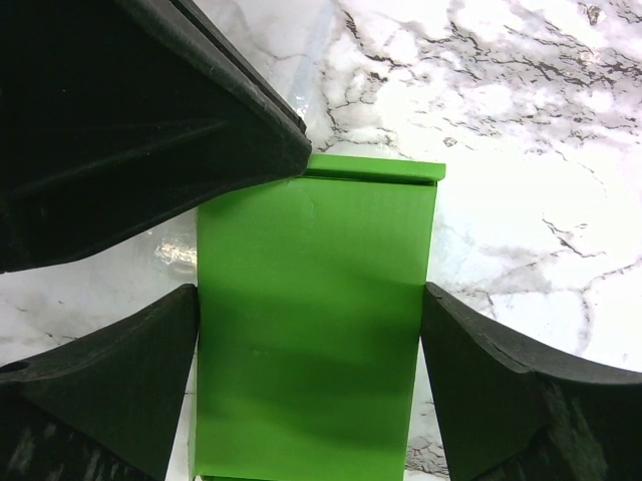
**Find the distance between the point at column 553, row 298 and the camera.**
0.17 metres

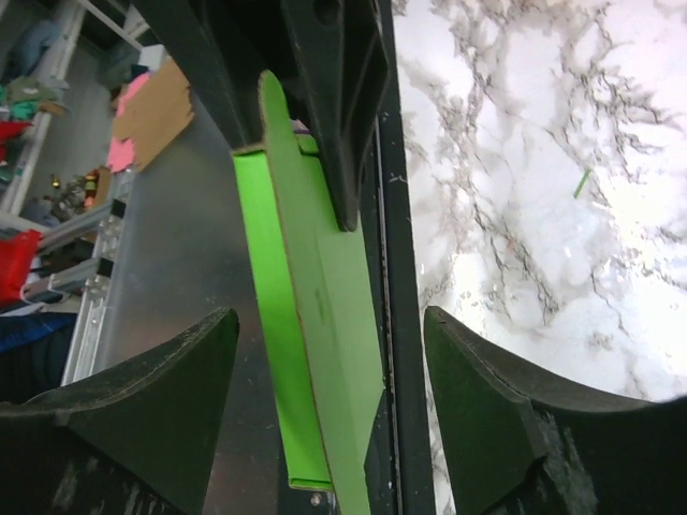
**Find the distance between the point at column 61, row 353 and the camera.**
0.88 metres

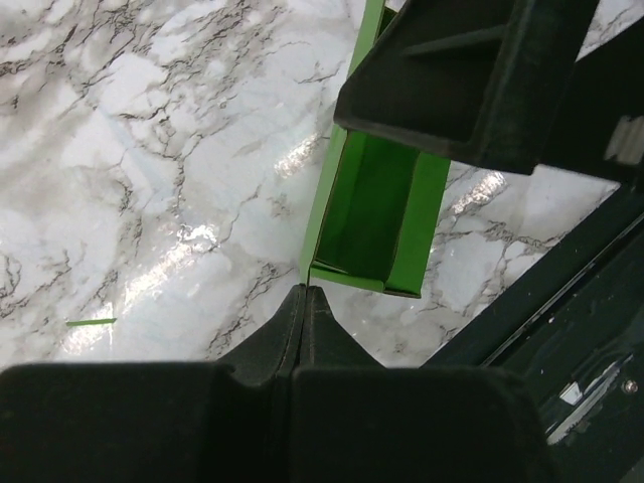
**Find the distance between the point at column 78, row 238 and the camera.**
0.24 metres

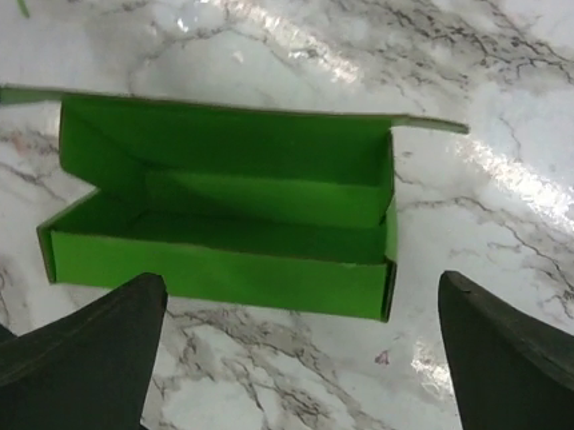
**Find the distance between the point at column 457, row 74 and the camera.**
0.24 metres

